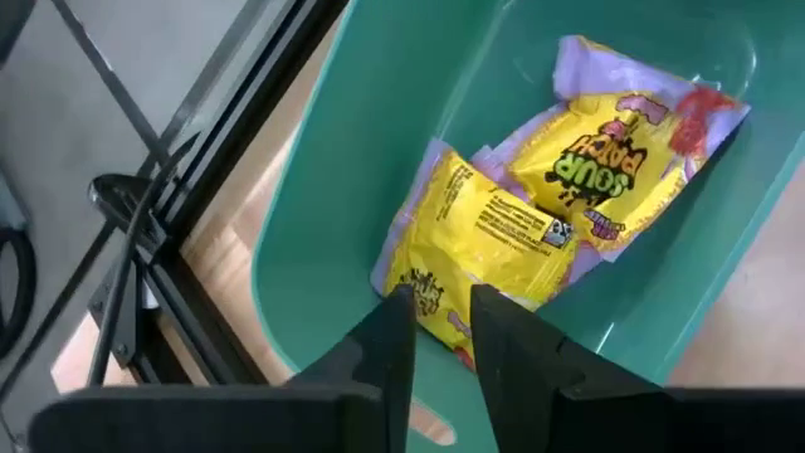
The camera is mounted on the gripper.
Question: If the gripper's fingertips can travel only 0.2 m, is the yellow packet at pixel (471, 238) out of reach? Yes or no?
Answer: no

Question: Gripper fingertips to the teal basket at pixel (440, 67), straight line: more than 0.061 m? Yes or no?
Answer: yes

